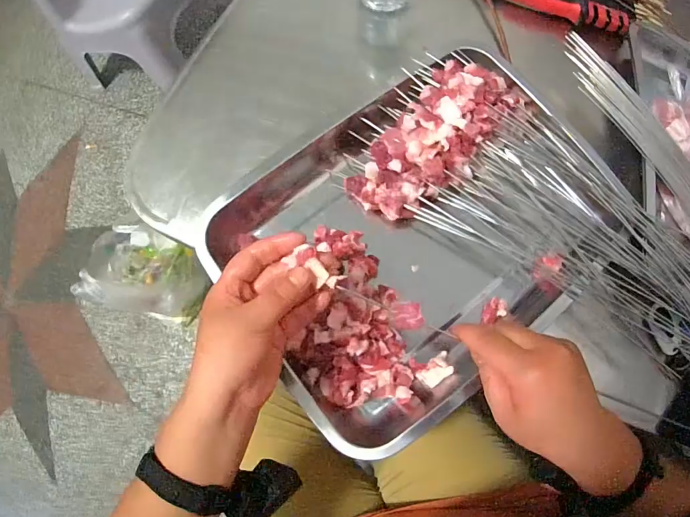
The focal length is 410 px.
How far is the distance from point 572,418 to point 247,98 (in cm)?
43.2

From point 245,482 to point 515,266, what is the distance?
1.022 feet

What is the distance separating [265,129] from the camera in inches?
16.30

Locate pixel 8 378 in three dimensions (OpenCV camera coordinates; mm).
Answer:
(-1061, 383, 929)

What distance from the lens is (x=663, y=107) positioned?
327 millimetres

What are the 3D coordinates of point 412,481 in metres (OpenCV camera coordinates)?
(0.075, 0.250, 0.408)

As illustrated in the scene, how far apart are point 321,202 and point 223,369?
0.205 m

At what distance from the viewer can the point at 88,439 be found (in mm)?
865

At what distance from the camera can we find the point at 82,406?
0.892 m

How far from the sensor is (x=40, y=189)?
40.46 inches

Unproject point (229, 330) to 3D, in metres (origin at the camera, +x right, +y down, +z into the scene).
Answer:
(-0.072, 0.045, 0.247)

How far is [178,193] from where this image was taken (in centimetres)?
40.7

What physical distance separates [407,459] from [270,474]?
185 mm

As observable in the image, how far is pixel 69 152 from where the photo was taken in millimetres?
1033

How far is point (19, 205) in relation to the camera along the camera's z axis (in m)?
1.046

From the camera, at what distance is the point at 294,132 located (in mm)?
412
